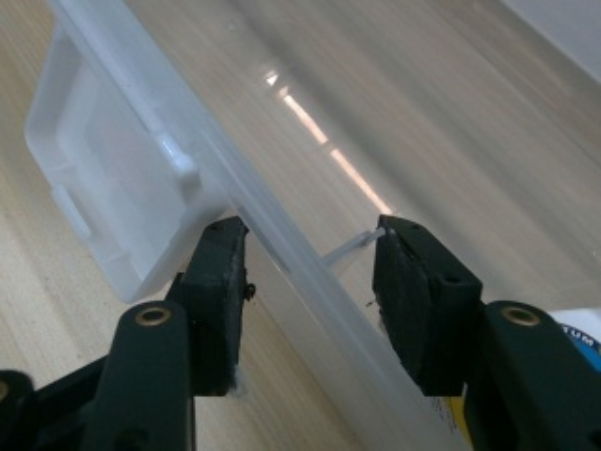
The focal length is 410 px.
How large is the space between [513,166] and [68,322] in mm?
214

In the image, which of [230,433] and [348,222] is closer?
[230,433]

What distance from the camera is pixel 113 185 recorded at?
11.5 cm

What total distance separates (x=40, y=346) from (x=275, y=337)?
91 mm

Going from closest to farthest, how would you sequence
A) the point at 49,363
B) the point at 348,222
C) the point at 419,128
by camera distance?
the point at 49,363 < the point at 348,222 < the point at 419,128

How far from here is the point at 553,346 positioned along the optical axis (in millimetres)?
64

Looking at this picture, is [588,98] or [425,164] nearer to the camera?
[425,164]

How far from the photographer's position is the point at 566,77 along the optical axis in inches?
9.15

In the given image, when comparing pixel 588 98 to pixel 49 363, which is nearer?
pixel 49 363

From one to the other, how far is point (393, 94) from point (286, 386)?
0.15 metres

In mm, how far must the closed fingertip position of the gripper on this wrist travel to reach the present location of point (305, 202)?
76

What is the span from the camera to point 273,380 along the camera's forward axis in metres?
0.16

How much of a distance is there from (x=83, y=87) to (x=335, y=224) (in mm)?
112

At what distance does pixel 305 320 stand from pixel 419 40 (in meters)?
0.17

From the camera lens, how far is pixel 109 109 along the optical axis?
0.11 metres

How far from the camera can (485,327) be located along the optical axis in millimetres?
70

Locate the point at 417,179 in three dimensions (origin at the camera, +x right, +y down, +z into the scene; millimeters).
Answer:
(56, -22, 198)

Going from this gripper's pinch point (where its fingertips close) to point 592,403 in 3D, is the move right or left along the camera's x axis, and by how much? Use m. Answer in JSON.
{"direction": "right", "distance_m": 0.035}

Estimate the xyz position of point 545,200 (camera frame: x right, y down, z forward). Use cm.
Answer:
(11.8, -1.2, 20.3)

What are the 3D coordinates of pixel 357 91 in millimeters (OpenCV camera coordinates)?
(29, -69, 212)

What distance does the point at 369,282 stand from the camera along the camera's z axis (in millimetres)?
177

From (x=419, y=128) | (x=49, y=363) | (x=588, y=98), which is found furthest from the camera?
(x=588, y=98)

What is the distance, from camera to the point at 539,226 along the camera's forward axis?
0.20m

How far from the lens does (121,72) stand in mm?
79

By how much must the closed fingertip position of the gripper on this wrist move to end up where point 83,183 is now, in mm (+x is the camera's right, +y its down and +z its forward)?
(-69, -20, 9)

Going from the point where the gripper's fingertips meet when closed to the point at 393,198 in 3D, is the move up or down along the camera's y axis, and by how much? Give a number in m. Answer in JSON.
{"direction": "up", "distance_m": 0.019}

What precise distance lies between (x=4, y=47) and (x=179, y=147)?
18.8 centimetres
